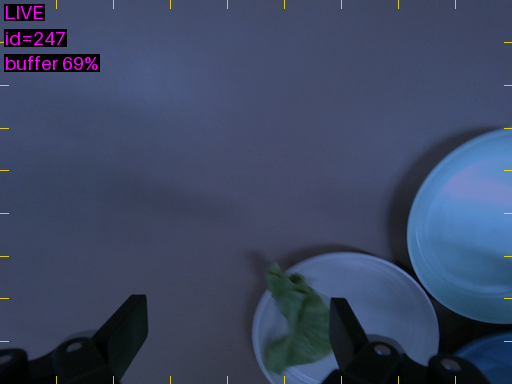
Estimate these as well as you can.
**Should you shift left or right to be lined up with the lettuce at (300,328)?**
right

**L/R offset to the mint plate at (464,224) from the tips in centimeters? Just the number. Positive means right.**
+22.4

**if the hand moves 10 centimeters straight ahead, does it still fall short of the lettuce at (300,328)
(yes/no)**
yes

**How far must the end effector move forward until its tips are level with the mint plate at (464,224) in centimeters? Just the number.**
15.9

